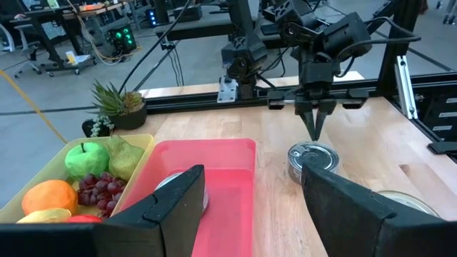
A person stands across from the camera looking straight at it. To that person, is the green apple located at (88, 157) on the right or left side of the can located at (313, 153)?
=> right
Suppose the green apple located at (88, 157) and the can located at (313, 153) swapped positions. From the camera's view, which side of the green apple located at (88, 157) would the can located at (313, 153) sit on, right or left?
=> left
